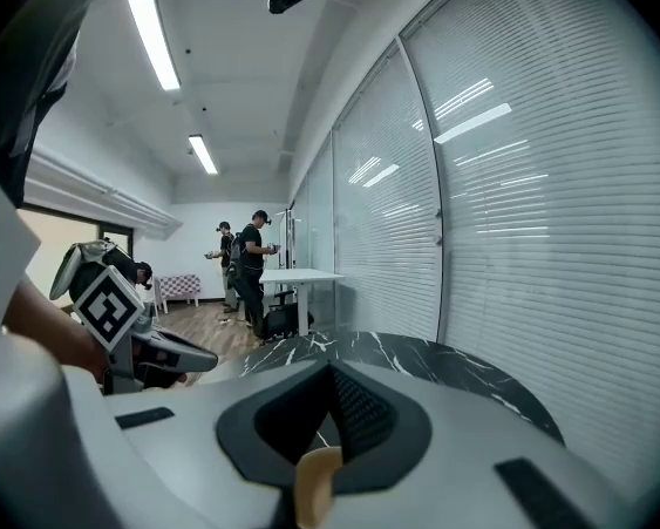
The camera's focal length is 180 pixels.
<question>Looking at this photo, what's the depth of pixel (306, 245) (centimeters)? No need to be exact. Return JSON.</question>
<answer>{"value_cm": 264}</answer>
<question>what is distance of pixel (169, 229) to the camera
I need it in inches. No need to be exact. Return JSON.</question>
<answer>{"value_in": 128}</answer>
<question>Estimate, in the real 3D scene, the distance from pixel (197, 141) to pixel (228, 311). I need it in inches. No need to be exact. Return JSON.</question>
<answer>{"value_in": 115}</answer>
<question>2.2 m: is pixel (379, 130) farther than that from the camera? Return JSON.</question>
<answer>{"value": false}</answer>
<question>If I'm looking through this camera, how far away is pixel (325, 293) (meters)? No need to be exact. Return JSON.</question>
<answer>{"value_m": 1.91}</answer>
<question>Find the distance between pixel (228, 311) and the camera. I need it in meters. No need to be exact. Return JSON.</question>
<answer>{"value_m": 3.02}</answer>
